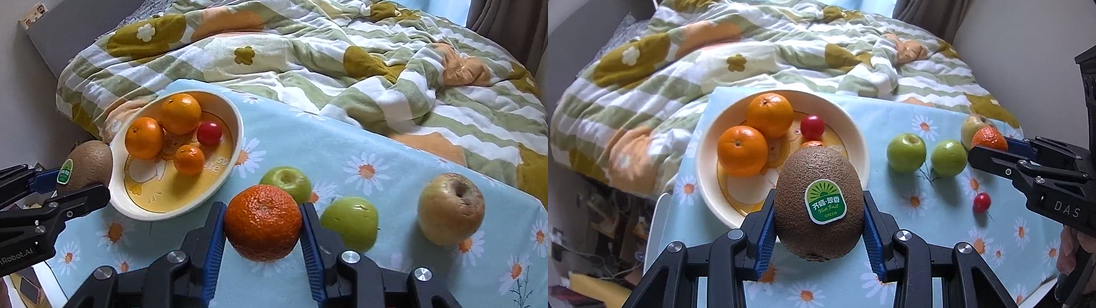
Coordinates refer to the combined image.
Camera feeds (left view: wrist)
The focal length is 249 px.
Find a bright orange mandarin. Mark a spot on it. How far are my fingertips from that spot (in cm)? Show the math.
Where the fingertips would meet: at (262, 216), depth: about 12.9 cm
Bright orange mandarin: at (263, 223), depth: about 10.2 cm
Ahead = object depth - fingertip depth = 10.2 - 12.9 = -2.7 cm
Right of the fingertips: about 0.0 cm
Down from the fingertips: about -0.5 cm
Total distance = sqrt(ahead^2 + right^2 + down^2) = sqrt((-2.7)^2 + 0.0^2 + (-0.5)^2) = 2.7 cm
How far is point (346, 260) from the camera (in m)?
0.074
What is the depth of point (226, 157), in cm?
29.6
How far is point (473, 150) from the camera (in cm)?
38.9
